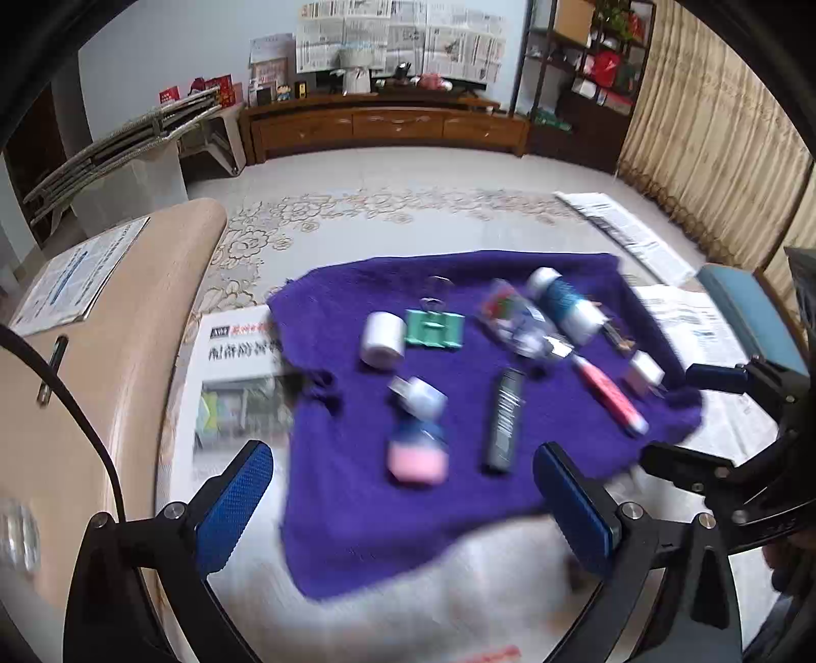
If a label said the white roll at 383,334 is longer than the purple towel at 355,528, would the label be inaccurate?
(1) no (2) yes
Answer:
(2)
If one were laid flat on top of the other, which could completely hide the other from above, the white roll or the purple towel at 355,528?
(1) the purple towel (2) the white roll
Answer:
(1)
